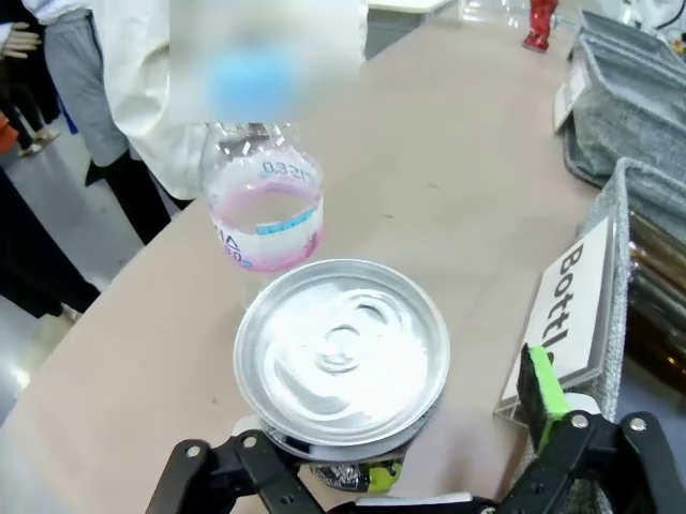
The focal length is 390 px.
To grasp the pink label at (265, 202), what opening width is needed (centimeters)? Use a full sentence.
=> Measured across, the pink label at (265, 202) comes to 5.0 centimeters.
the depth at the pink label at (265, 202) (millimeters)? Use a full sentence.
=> The estimated depth of the pink label at (265, 202) from the camera is 158 millimeters.
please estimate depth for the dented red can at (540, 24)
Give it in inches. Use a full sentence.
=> The z-distance from the camera to the dented red can at (540, 24) is 22.2 inches.
